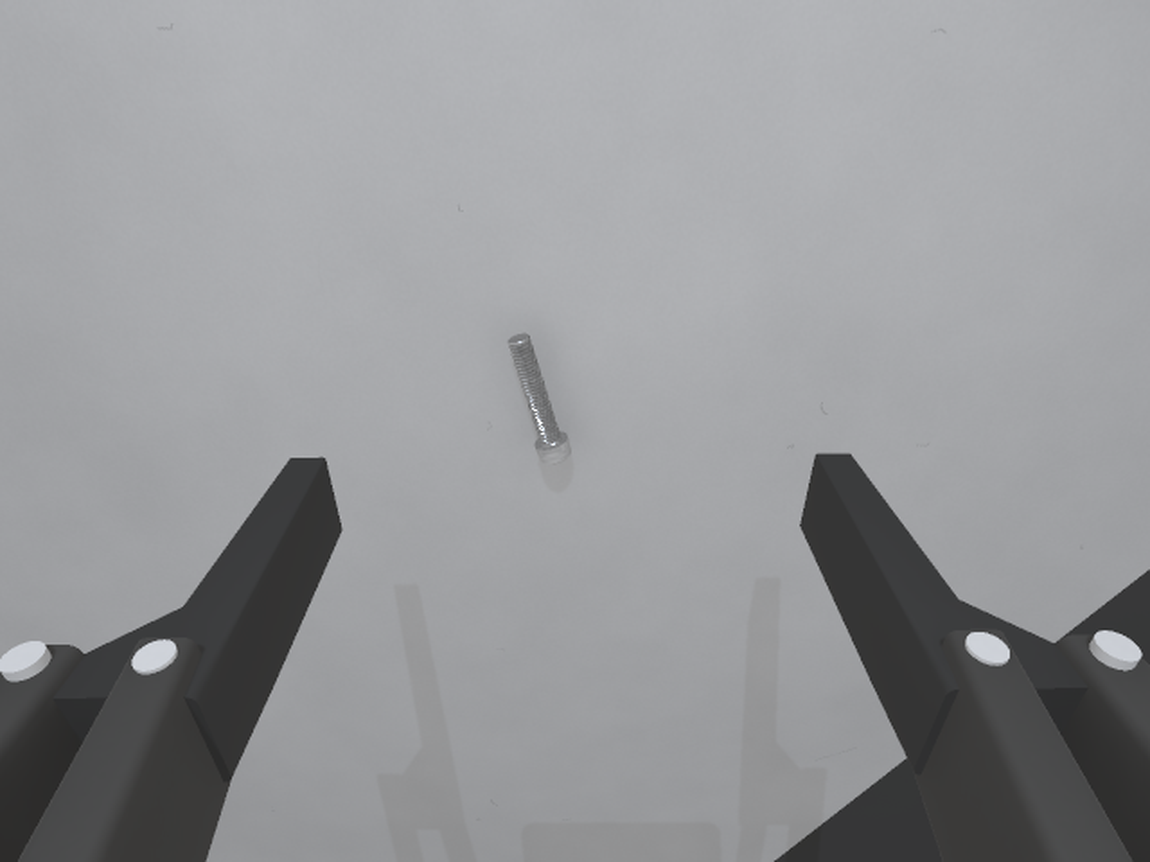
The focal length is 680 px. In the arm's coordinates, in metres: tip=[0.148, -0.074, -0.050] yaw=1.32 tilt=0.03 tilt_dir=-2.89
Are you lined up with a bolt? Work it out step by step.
Bolt: at (538, 403)
Where the gripper would land: (572, 404)
Error right in the picture ≈ -0.007 m
Error up in the picture ≈ 0.003 m
Picture right, in the arm's axes = (cos(yaw), sin(yaw)) = (cos(1.32), sin(1.32)) = (0.248, 0.969)
Picture up, in the arm's axes = (-sin(yaw), cos(yaw)) = (-0.969, 0.248)
Move = error right · picture right + error up · picture up = -0.007 · (0.248, 0.969) + 0.003 · (-0.969, 0.248) = (-0.005, -0.006) m
Goal = tip + move = (0.148, -0.074) + (-0.005, -0.006) = (0.143, -0.080) m
Length of the move = √((-0.005)² + (-0.006)²) = 0.008 m
Lined up (within 0.02 m)? 0.008 < 0.02, so yes
